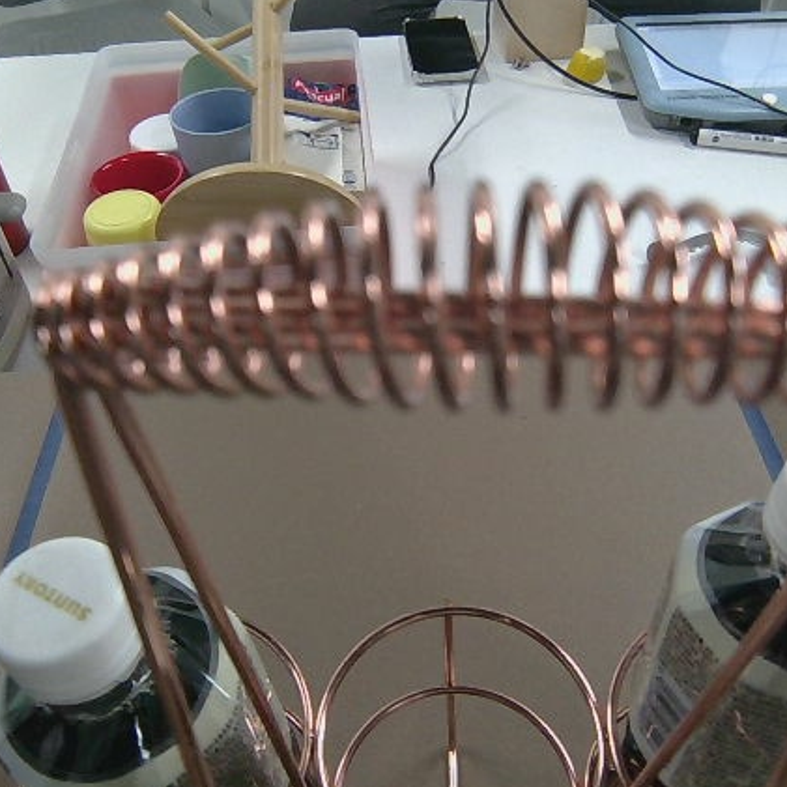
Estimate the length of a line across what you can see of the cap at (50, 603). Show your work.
Real span ~ 3.3 cm
Edge pixels: (31, 549), (83, 699)
Span in the image = sqrt((83 - 31)**2 + (699 - 549)**2) = 159 px
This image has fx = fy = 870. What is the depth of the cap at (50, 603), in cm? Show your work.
Distance = focal length * real span / span in the image = 870 * 3.3 / 159 = 18.1 cm
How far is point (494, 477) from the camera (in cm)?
46.9
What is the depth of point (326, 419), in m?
0.502
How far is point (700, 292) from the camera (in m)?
0.081
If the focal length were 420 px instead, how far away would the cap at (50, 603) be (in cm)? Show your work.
Distance = focal length * real span / span in the image = 420 * 3.3 / 159 = 8.7 cm
